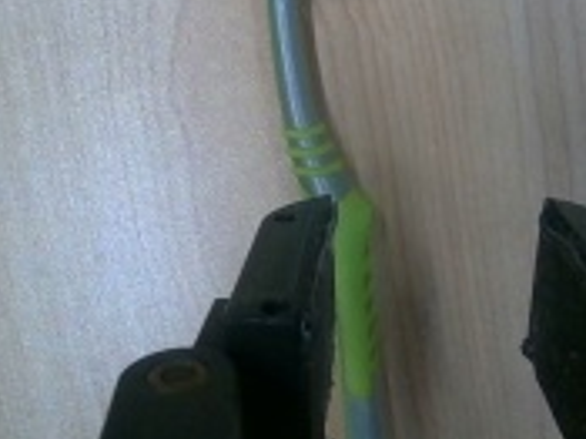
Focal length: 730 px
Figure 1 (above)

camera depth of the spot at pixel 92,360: 147 mm
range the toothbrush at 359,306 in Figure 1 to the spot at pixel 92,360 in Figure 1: 55 mm
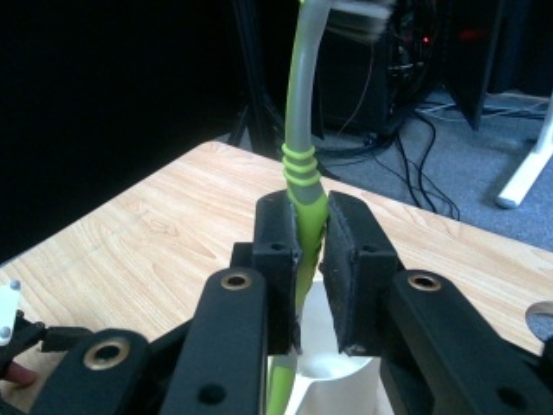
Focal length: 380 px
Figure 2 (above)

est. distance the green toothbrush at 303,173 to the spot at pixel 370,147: 1615 mm
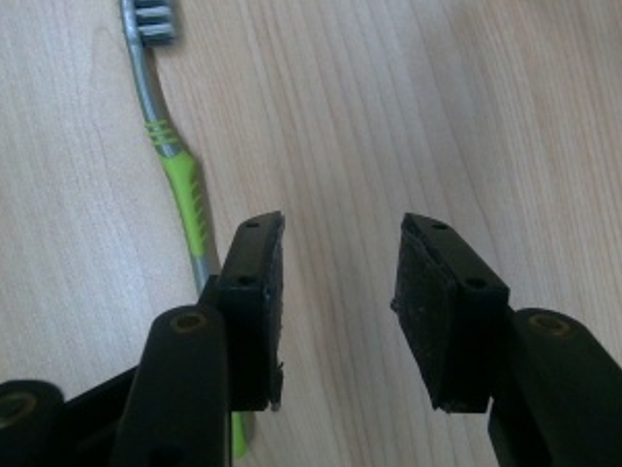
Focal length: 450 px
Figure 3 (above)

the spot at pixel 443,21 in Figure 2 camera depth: 1602 mm
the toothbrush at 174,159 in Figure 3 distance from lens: 157 mm
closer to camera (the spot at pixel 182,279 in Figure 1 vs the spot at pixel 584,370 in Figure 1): The spot at pixel 584,370 in Figure 1
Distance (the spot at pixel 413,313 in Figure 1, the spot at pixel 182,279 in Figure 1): 45 mm
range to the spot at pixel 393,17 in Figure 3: 172 mm
